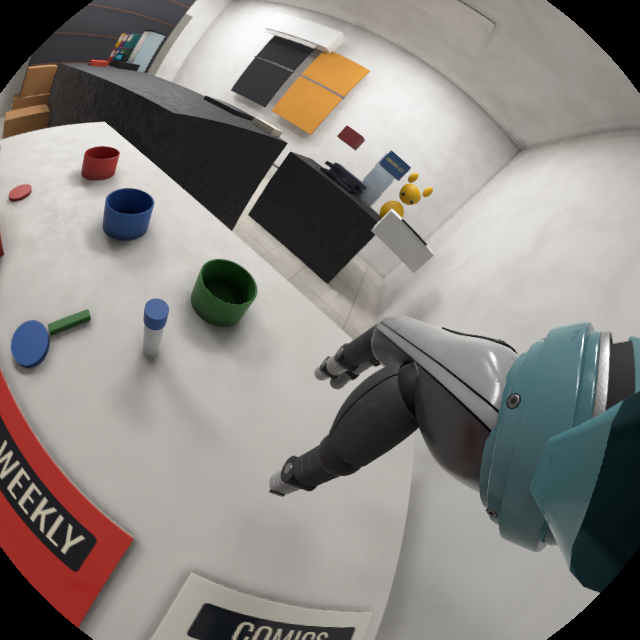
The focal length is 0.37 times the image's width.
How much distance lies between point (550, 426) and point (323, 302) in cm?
196.6

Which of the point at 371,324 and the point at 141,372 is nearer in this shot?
the point at 141,372

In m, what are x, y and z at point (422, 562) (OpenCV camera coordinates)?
(0.296, 0.700, 0.373)

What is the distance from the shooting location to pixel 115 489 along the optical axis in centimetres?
11.8

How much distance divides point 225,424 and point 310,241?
1.990 m

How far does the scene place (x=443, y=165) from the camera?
236.0cm

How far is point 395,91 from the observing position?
1985 mm

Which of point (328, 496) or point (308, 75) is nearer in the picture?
point (328, 496)

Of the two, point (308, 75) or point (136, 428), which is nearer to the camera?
point (136, 428)

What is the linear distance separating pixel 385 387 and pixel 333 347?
1.234 ft

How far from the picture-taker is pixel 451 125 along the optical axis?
201.5cm

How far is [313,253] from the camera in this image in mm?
2100

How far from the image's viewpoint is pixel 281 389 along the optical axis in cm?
32.2

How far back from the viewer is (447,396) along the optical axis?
57mm

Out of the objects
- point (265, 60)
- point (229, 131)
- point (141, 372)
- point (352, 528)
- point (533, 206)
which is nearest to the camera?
point (141, 372)

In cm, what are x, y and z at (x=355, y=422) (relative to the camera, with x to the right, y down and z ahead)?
(1.3, 3.9, 8.3)

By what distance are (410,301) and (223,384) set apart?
1960 mm

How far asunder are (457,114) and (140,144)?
3507 millimetres

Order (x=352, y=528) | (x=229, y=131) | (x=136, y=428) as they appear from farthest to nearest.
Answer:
(x=229, y=131)
(x=352, y=528)
(x=136, y=428)

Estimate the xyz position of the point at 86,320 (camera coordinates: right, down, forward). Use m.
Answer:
(-0.273, 0.001, 0.180)

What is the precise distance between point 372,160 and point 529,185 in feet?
6.704

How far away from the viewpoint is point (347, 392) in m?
0.403

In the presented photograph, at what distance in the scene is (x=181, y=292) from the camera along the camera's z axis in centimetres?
30.4
